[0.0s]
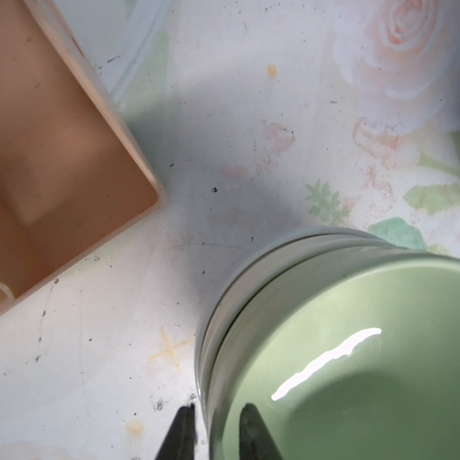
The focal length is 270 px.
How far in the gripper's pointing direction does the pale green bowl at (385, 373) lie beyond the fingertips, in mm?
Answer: around 26 mm
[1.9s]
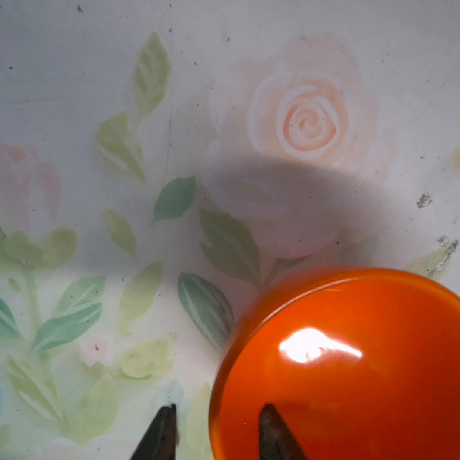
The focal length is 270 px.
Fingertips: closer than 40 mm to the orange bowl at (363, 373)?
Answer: no
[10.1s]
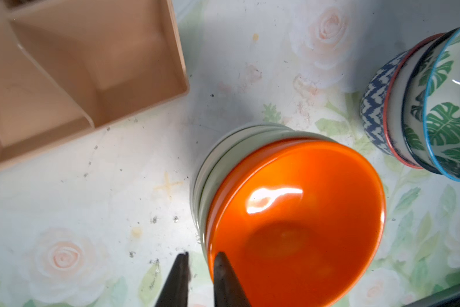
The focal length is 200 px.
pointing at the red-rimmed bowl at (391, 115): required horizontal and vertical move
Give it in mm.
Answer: 168 mm to the right; 29 mm up
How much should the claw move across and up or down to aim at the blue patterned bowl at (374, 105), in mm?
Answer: 168 mm to the right; 31 mm up
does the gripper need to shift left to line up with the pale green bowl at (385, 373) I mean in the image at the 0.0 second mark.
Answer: no
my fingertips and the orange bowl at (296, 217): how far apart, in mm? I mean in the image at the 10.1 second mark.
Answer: around 84 mm
